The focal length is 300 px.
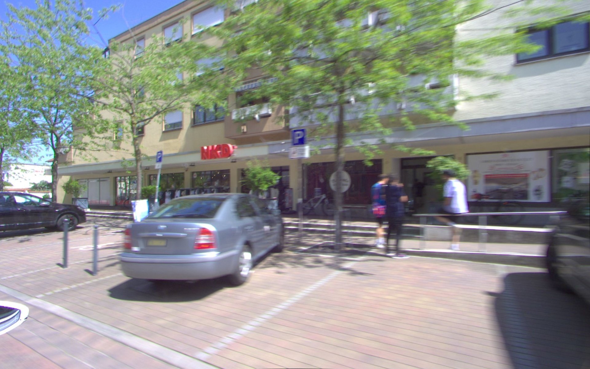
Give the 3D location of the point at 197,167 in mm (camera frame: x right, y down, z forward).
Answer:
(-5957, -1352, 18405)

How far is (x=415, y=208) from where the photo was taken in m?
13.1

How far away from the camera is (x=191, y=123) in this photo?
61.3 feet

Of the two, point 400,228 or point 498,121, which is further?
point 498,121

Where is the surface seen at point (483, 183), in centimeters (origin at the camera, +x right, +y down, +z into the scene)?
(659, -22, 1058)

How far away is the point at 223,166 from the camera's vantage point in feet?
56.5

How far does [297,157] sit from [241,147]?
637 cm

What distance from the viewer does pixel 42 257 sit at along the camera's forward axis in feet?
23.9

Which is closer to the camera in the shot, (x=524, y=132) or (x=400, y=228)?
(x=400, y=228)

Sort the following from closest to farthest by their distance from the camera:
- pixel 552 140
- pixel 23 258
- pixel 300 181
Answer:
pixel 23 258
pixel 552 140
pixel 300 181

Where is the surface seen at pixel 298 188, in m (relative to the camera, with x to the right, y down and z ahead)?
(0.15, -0.09, 14.58)

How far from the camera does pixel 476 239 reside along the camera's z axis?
7751 millimetres

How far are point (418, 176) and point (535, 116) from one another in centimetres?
705

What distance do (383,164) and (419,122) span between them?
2.03m

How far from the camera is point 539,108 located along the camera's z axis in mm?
9753

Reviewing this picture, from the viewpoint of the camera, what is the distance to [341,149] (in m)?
7.33

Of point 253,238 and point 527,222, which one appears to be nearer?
point 253,238

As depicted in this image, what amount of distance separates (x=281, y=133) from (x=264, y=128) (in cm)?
90

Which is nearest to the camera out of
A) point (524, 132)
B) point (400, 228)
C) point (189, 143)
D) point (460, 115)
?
point (400, 228)

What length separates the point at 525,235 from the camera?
723cm

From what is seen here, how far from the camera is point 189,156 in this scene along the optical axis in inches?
617

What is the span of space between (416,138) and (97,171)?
77.4 feet

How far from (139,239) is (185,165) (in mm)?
14375
